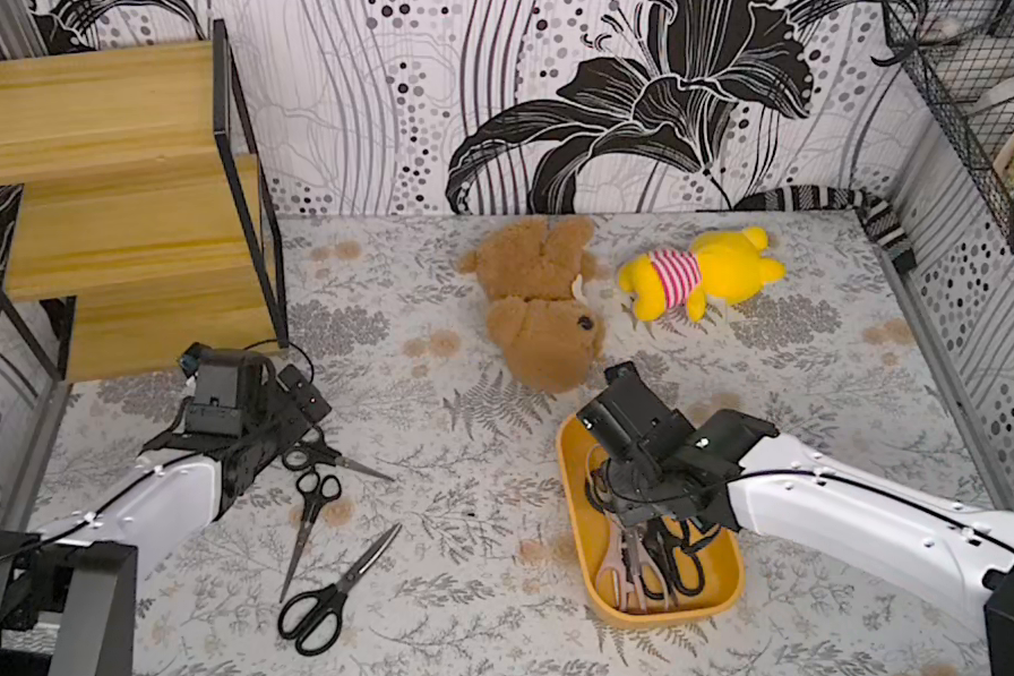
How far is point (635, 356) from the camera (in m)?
1.08
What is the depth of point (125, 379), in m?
1.06
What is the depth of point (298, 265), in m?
1.19
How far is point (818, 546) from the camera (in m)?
0.56
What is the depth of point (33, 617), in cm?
49.0
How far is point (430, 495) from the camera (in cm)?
95.8
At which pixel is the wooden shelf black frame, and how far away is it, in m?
(143, 239), 0.988 m
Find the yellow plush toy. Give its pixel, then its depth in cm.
(653, 283), 107.3 cm
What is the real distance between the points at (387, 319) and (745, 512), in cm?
62.5
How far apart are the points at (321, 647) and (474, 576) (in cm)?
17.4
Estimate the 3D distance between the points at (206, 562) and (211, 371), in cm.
29.3
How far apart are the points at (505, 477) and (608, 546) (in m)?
0.14
